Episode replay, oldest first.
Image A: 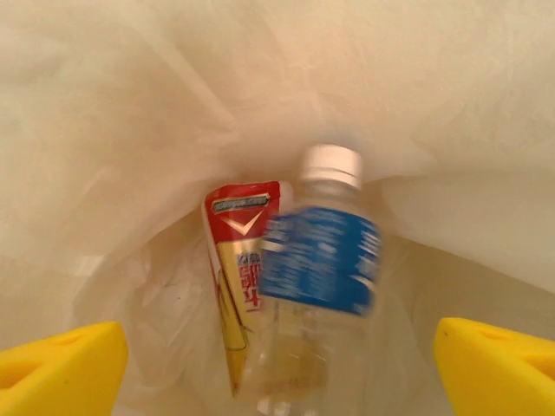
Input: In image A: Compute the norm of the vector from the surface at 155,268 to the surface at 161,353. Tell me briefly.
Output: Somewhere around 6.7 centimeters.
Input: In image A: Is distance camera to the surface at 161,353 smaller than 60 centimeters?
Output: yes
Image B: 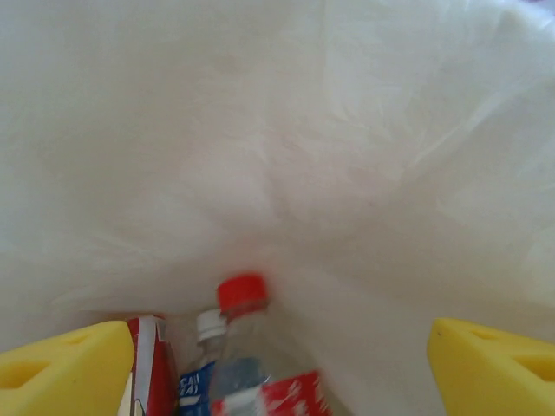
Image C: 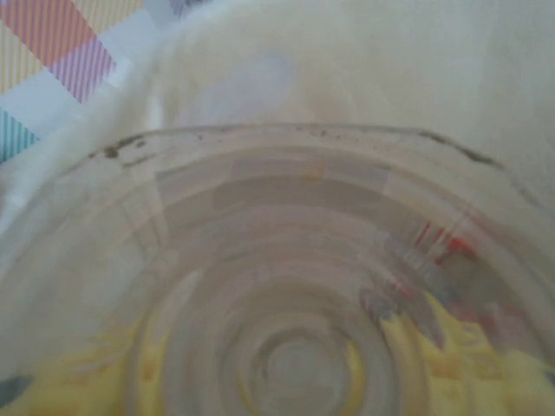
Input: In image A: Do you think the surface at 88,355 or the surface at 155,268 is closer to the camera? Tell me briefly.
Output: The surface at 88,355 is closest.
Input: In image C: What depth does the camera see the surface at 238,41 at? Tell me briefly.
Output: Approximately 55.1 centimeters.
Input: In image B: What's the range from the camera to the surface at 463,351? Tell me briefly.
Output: I'd estimate 7.7 centimeters.
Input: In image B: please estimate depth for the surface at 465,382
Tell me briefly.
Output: The depth is 7.7 centimeters.
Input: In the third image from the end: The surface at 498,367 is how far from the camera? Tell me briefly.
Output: I'd estimate 6.8 centimeters.
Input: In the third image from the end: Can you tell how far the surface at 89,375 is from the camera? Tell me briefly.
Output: About 7.7 centimeters from the camera.
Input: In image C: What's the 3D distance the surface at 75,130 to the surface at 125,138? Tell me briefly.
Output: Close to 9.9 centimeters.
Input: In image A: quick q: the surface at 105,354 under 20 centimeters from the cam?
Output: yes
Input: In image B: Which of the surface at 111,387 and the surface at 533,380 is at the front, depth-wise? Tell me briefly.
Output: The surface at 533,380 sits closer.
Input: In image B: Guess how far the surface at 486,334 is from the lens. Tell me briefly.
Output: Approximately 7.8 centimeters.
